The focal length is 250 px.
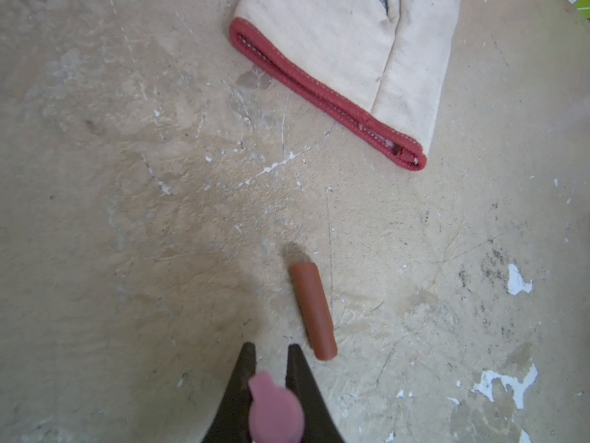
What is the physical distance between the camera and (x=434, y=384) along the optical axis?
151 millimetres

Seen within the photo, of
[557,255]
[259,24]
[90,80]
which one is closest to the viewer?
[90,80]

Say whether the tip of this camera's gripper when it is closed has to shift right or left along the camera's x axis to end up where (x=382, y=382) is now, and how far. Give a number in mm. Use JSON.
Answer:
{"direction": "right", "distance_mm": 54}

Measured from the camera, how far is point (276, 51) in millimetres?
120

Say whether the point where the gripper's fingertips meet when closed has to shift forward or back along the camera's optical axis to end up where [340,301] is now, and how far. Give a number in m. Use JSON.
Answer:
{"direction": "forward", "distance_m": 0.035}

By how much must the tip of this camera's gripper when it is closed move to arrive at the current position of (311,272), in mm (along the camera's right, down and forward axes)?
(17, -28, 18)

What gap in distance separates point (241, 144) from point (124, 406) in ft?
0.356

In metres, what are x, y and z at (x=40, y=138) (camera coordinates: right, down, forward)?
(-0.094, -0.028, 0.082)

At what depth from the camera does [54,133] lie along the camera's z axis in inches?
3.31

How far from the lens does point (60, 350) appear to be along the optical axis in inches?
3.07

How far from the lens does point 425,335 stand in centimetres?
15.3

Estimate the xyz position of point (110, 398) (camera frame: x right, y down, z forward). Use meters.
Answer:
(-0.066, 0.059, 0.083)

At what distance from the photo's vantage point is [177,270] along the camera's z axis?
0.098 meters

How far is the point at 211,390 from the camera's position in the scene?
9.8 cm

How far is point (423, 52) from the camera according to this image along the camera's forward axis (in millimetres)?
164

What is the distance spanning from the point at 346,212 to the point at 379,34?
0.338 feet

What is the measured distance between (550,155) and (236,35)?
0.289 m

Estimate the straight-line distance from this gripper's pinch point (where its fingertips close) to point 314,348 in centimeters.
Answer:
2.6

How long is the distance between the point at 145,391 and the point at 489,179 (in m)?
0.246

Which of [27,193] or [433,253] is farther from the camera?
[433,253]

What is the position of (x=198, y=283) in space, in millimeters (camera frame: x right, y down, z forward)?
(-41, 24, 101)

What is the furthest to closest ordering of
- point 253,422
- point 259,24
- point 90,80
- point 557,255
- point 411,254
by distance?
point 557,255, point 411,254, point 259,24, point 90,80, point 253,422

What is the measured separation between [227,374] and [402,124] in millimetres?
148

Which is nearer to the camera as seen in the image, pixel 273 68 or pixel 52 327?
pixel 52 327

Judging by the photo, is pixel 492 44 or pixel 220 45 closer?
pixel 220 45

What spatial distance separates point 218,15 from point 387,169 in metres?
0.120

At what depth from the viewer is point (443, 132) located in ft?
0.606
